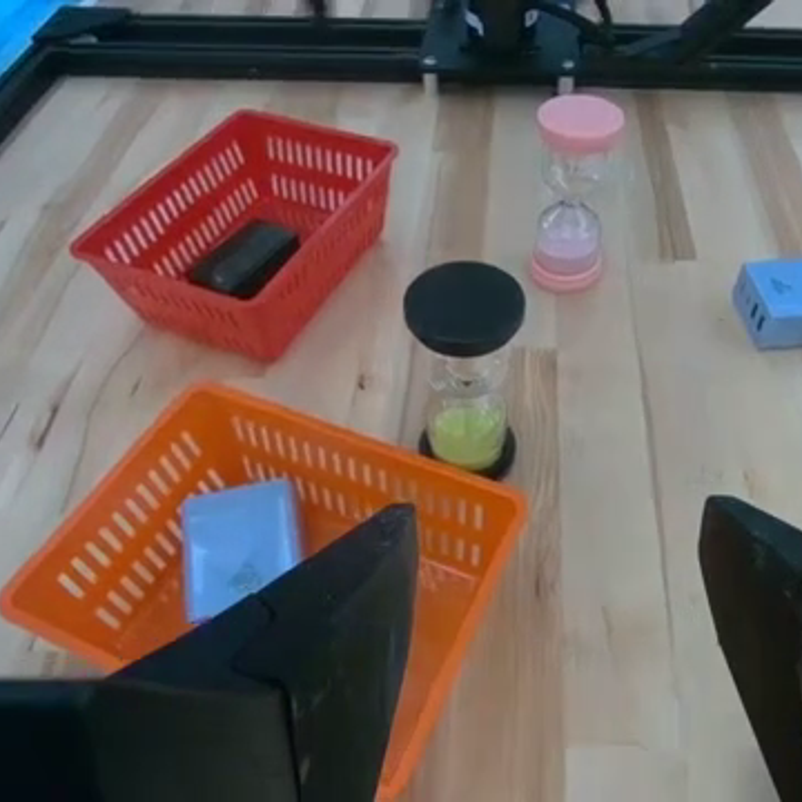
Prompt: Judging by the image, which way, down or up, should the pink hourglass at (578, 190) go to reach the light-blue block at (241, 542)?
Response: down

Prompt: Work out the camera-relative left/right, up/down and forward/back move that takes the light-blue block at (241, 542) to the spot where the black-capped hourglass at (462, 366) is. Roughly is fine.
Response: right: 88mm, then up: 70mm, then forward: 3mm

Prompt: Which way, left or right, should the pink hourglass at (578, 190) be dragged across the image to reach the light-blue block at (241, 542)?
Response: left

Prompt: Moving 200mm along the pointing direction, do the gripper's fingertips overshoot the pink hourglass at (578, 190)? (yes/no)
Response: no

